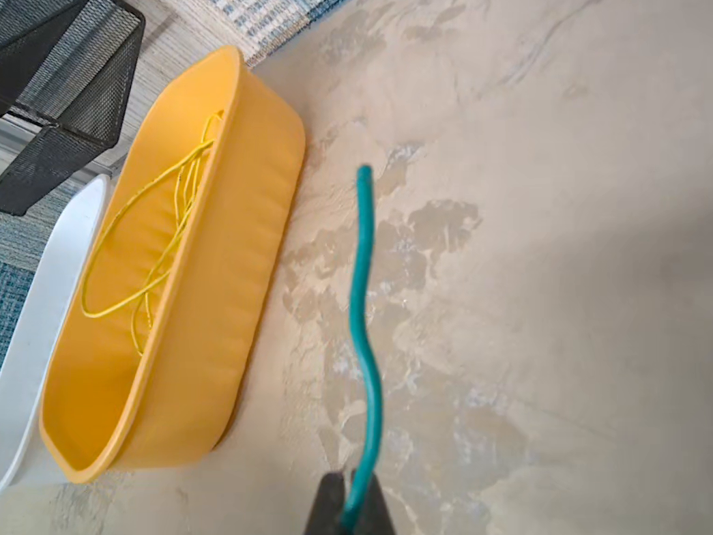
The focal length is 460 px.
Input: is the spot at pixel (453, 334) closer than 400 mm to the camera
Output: yes
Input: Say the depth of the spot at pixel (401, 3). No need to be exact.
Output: 277 mm
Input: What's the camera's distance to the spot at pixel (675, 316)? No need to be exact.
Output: 136 mm
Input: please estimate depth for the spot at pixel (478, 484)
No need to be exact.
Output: 161 mm
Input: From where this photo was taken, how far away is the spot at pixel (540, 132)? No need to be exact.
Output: 185 mm
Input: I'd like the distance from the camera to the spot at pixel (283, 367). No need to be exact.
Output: 251 mm
